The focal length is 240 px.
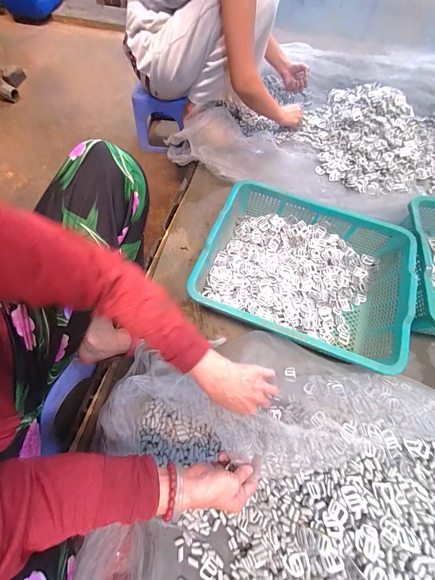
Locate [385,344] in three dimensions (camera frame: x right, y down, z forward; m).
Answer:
(0.381, 0.124, 0.536)

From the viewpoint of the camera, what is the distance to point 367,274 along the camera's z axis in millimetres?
673

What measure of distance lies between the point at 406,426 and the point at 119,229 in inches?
26.63

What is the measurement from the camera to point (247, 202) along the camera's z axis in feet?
2.307

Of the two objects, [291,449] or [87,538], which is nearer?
[87,538]

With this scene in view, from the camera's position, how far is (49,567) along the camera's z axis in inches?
10.64

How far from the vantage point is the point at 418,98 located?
110.6 centimetres

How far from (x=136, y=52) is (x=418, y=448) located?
1228mm

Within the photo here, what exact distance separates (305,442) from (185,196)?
0.747 meters

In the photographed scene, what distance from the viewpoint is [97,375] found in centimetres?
56.1

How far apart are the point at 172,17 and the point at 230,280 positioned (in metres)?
0.753

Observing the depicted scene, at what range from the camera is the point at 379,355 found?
0.539 m

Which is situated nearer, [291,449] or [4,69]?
[291,449]

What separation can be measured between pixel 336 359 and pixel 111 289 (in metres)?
0.538

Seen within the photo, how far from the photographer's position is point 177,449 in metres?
0.468

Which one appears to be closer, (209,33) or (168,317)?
(168,317)

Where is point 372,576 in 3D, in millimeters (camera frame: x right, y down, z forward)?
(234, 433, 356)

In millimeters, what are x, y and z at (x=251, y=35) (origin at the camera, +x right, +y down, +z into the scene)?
(87, -650, 602)

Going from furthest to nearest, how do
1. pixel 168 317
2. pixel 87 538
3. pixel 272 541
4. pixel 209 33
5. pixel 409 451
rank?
pixel 209 33 > pixel 409 451 > pixel 272 541 > pixel 87 538 > pixel 168 317

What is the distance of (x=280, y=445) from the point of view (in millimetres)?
493

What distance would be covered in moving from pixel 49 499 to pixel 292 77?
54.59 inches

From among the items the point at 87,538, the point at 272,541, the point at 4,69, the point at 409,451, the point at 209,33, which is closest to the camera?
the point at 87,538

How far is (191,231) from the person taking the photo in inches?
28.13
